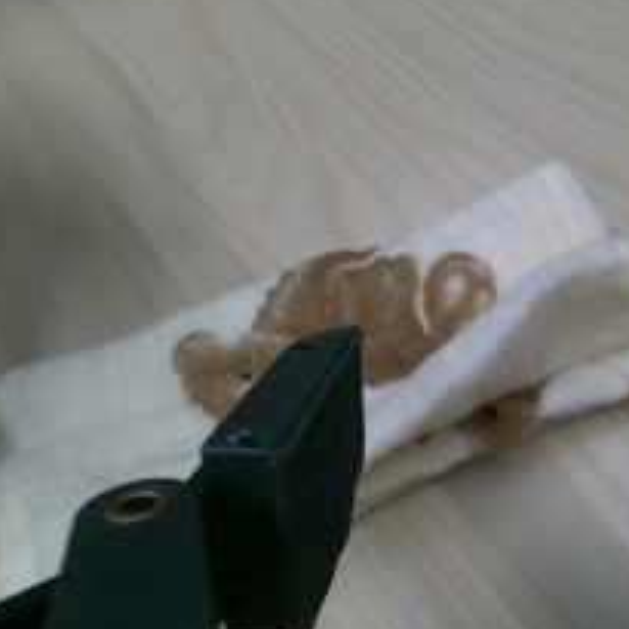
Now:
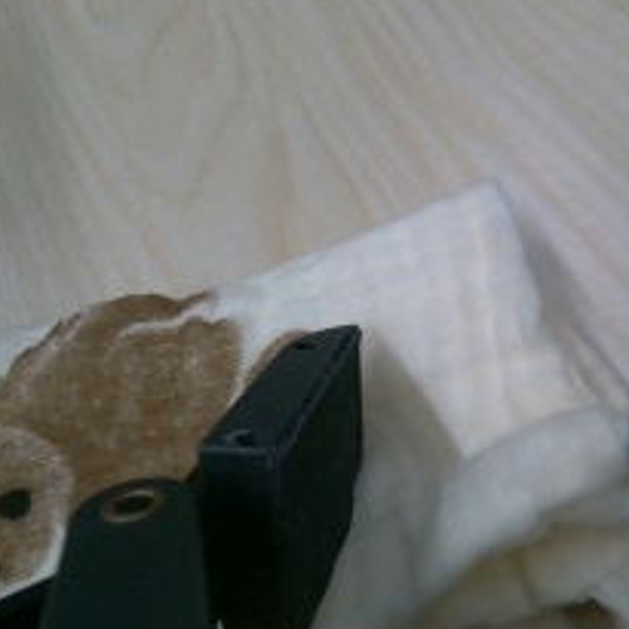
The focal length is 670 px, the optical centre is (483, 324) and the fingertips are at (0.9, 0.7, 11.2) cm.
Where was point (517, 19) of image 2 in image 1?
[473, 77]
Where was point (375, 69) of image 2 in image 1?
[381, 116]
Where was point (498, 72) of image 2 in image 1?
[467, 109]
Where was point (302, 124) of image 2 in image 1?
[336, 155]
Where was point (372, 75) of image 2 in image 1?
[379, 120]
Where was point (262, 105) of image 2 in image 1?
[305, 147]
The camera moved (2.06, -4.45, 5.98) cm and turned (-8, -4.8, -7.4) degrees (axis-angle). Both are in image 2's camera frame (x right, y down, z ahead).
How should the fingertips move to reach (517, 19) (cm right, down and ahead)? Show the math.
In image 1: (473, 77)
Lens distortion: small
Without the rotation = (473, 77) rotated by (8, 4.8, 7.4) degrees = (571, -32)
Shift in x = 571 - 517 = 54 px
Pixels from centre = 571 - 483 = 88 px
Depth = (focal length × move right - pixels from centre × move ahead) / shift = (670 × 2.06 - 88 × 5.98) / 54 = (1380.2 - 526.24) / 54 = 853.96 / 54 = 15.8 cm
Right of the camera = (x - centre x) × depth / focal length = (517 - 483) × 15.8 / 670 = 0.8 cm
Down from the camera = (y - centre y) × depth / focal length = (19 - 324) × 15.8 / 670 = -7.2 cm
From the fingertips = (right, down, depth) - fingertips = (0.8, -7.2, 15.8) - (0.9, 0.7, 11.2) = (-0.1, -7.9, 4.6) cm
Between the fingers? no
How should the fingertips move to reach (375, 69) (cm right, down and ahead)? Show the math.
In image 1: (381, 116)
Lens distortion: small
Without the rotation = (381, 116) rotated by (8, 4.8, 7.4) degrees = (469, 2)
Shift in x = 469 - 375 = 94 px
Pixels from centre = 469 - 483 = -14 px
Depth = (focal length × move right - pixels from centre × move ahead) / shift = (670 × 2.06 - (-14) × 5.98) / 94 = (1380.2 - (-83.72)) / 94 = 1463.92 / 94 = 15.6 cm
Right of the camera = (x - centre x) × depth / focal length = (375 - 483) × 15.6 / 670 = -2.5 cm
Down from the camera = (y - centre y) × depth / focal length = (69 - 324) × 15.6 / 670 = -5.9 cm
From the fingertips = (right, down, depth) - fingertips = (-2.5, -5.9, 15.6) - (0.9, 0.7, 11.2) = (-3.4, -6.6, 4.4) cm
Between the fingers? no
